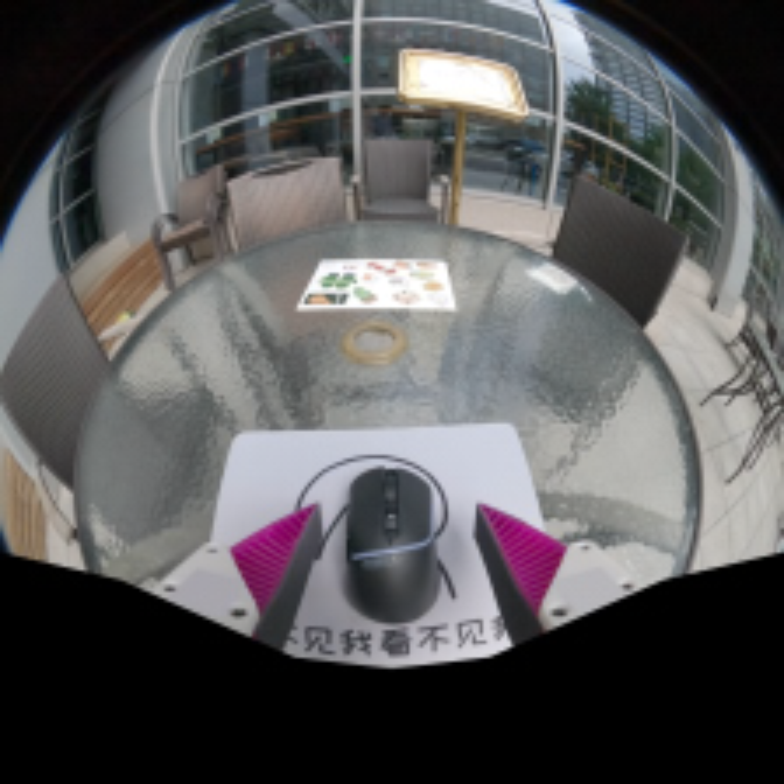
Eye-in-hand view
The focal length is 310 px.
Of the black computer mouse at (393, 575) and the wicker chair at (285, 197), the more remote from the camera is the wicker chair.
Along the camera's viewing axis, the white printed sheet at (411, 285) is 436 mm out.
